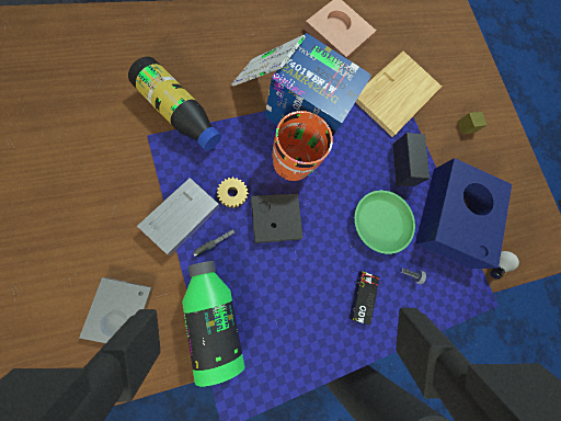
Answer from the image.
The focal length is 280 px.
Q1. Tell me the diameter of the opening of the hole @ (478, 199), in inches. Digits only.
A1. 1.9

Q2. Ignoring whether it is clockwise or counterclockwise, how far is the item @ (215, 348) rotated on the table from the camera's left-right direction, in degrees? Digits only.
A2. 77

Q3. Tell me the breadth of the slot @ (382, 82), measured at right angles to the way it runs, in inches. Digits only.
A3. 0.8

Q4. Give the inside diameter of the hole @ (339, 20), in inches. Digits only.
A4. 1.7

